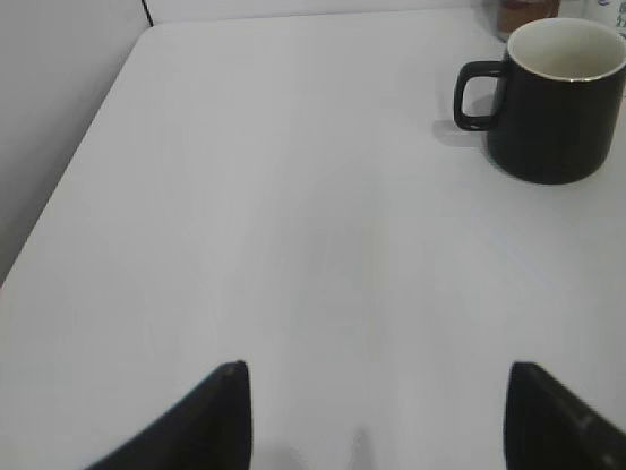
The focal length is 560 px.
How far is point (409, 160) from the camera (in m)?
0.44
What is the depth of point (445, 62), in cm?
53.0
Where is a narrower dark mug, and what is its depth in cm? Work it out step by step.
Location: (562, 68)
Edge pixels: (458, 75), (617, 115)
Size in pixels = sqrt((617 - 458)**2 + (115 - 75)**2) = 164 px
Physical size ~ 11.0 cm
Distance = focal length * physical size / size in pixels = 560 * 11.0 / 164 = 37.6 cm
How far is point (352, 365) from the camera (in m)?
0.32
